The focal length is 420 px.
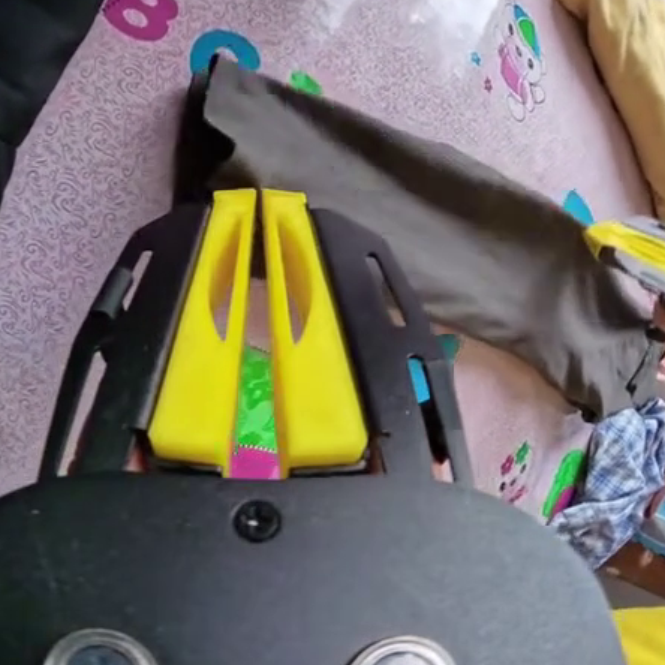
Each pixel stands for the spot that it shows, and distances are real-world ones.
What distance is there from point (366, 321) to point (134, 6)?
0.805 ft

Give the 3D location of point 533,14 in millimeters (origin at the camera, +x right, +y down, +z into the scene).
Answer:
(280, -367, 405)

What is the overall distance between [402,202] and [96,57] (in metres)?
0.248

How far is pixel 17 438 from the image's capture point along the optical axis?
0.710 ft

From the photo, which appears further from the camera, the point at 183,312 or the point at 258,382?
the point at 258,382

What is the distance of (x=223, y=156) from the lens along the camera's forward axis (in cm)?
24.0

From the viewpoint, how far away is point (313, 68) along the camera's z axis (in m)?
0.253

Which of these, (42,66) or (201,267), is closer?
(201,267)

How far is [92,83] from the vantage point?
18.5cm

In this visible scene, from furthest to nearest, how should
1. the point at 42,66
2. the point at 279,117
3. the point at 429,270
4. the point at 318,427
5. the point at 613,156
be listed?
the point at 613,156 > the point at 429,270 > the point at 279,117 > the point at 42,66 > the point at 318,427

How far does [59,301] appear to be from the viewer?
21.0 centimetres

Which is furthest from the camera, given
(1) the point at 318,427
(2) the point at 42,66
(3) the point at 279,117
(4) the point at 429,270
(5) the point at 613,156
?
(5) the point at 613,156

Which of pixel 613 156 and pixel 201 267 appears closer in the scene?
pixel 201 267

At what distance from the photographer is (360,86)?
0.280 metres

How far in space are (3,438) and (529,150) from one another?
21.64 inches

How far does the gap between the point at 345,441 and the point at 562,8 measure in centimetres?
68.2

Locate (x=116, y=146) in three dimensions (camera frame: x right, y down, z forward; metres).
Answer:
(-0.124, -0.103, 0.203)

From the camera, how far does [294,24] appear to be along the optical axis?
0.775 feet

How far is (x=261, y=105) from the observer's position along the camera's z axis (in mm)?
239

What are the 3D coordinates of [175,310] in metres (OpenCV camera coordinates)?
(-0.031, -0.003, 0.081)

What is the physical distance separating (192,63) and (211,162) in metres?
0.065

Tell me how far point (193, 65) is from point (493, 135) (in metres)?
0.308

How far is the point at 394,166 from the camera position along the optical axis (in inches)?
12.11
